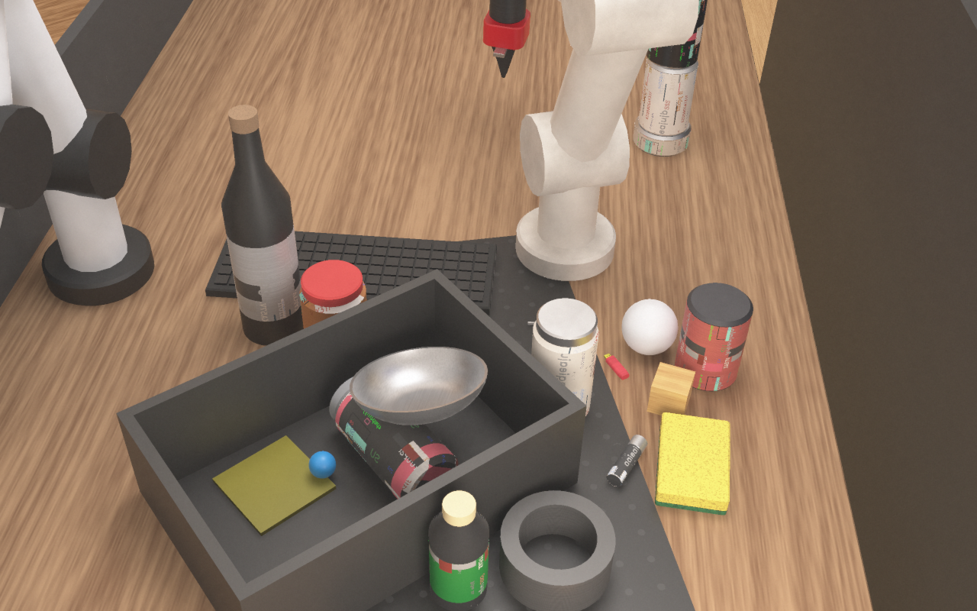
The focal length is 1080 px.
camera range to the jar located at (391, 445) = 109.1 centimetres
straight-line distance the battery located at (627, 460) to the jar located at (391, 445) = 25.5 centimetres
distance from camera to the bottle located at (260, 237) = 118.7 centimetres
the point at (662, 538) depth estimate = 109.8 centimetres
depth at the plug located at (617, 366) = 127.0 centimetres
